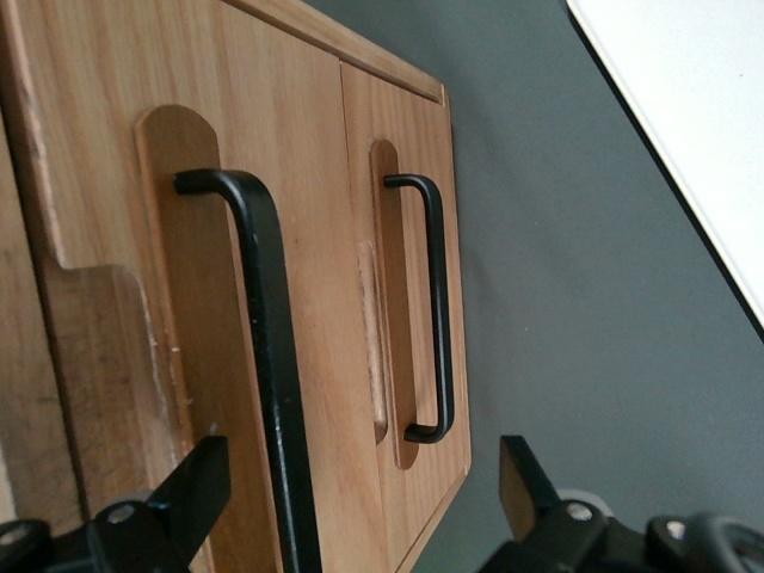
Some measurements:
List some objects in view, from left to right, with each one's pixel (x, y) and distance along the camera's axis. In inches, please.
1. wooden cabinet: [145, 308]; 5.5 in
2. white board: [690, 73]; 11.9 in

